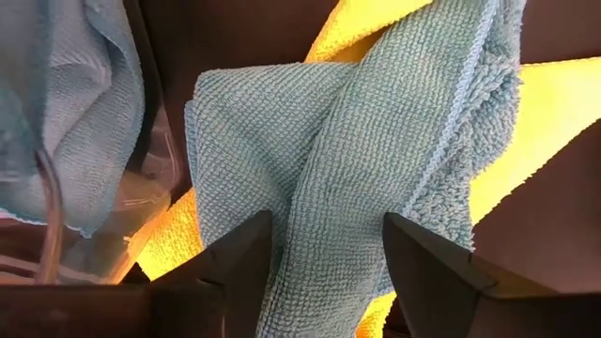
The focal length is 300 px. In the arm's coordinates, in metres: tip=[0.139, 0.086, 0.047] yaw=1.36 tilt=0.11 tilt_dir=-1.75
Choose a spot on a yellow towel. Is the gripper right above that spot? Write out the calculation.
Yellow towel: at (560, 89)
Going straight down, the gripper lands at: (331, 223)
Offset right in the image ≈ 0.093 m
Offset up in the image ≈ 0.044 m
Image right, in the arm's axes = (cos(yaw), sin(yaw)) = (cos(1.36), sin(1.36)) = (0.209, 0.978)
Image up, in the arm's axes = (-sin(yaw), cos(yaw)) = (-0.978, 0.209)
Move = offset right × image right + offset up × image up = 0.093 × (0.209, 0.978) + 0.044 × (-0.978, 0.209) = (-0.024, 0.100) m
Goal = tip + move = (0.139, 0.086) + (-0.024, 0.100) = (0.115, 0.186) m
Distance to move = √((-0.024)² + 0.100²) = 0.103 m
Lined up (within 0.02 m)? 0.103 ≥ 0.02, so no
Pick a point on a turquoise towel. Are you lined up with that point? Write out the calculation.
Turquoise towel: at (332, 144)
Going straight down, the gripper lands at: (331, 223)
Offset right in the image ≈ -0.001 m
Offset up in the image ≈ 0.028 m
Image right, in the arm's axes = (cos(yaw), sin(yaw)) = (cos(1.36), sin(1.36)) = (0.209, 0.978)
Image up, in the arm's axes = (-sin(yaw), cos(yaw)) = (-0.978, 0.209)
Move = offset right × image right + offset up × image up = -0.001 × (0.209, 0.978) + 0.028 × (-0.978, 0.209) = (-0.028, 0.005) m
Goal = tip + move = (0.139, 0.086) + (-0.028, 0.005) = (0.111, 0.091) m
Distance to move = √((-0.028)² + 0.005²) = 0.028 m
Lined up (within 0.02 m)? 0.028 ≥ 0.02, so no
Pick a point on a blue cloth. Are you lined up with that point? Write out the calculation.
Blue cloth: at (84, 109)
Going straight down, the gripper lands at: (331, 223)
Offset right in the image ≈ -0.106 m
Offset up in the image ≈ 0.036 m
Image right, in the arm's axes = (cos(yaw), sin(yaw)) = (cos(1.36), sin(1.36)) = (0.209, 0.978)
Image up, in the arm's axes = (-sin(yaw), cos(yaw)) = (-0.978, 0.209)
Move = offset right × image right + offset up × image up = -0.106 × (0.209, 0.978) + 0.036 × (-0.978, 0.209) = (-0.057, -0.096) m
Goal = tip + move = (0.139, 0.086) + (-0.057, -0.096) = (0.082, -0.010) m
Distance to move = √((-0.057)² + (-0.096)²) = 0.112 m
Lined up (within 0.02 m)? 0.112 ≥ 0.02, so no
